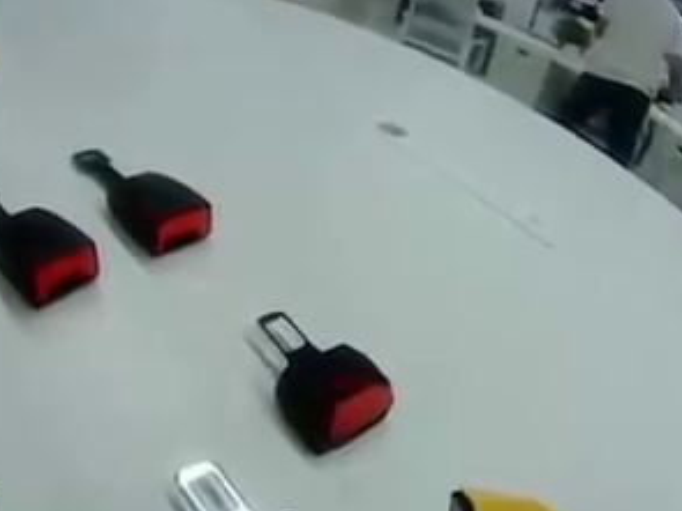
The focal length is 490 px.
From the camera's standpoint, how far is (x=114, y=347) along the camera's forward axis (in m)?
0.261

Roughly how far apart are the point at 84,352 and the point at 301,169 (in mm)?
328

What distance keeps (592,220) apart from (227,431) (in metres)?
0.721

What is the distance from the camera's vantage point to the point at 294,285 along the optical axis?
36.1 centimetres

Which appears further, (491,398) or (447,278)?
(447,278)

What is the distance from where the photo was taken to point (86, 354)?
0.249m

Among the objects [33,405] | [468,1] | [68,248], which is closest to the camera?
[33,405]

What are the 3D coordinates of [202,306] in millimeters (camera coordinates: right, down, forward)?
(-91, 33, 313)

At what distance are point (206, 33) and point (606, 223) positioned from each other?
2.726 ft

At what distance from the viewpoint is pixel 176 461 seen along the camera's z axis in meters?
0.219

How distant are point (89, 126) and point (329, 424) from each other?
0.415 meters

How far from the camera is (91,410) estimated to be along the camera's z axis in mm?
223

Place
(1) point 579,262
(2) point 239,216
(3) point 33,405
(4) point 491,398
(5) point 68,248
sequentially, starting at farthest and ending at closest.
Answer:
(1) point 579,262
(2) point 239,216
(4) point 491,398
(5) point 68,248
(3) point 33,405

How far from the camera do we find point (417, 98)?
0.909 meters

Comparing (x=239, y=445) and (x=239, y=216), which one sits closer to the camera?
(x=239, y=445)

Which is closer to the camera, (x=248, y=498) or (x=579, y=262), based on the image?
(x=248, y=498)

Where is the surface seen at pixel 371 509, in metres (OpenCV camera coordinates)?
(0.023, 0.131, 0.235)

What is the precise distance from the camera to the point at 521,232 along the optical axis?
23.35 inches

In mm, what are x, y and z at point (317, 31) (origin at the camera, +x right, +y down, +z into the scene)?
(-29, -541, 1110)

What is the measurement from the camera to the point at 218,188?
441mm

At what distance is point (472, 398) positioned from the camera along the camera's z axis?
12.87 inches

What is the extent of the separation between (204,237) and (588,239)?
22.31 inches

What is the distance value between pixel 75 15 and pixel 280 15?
0.513 metres
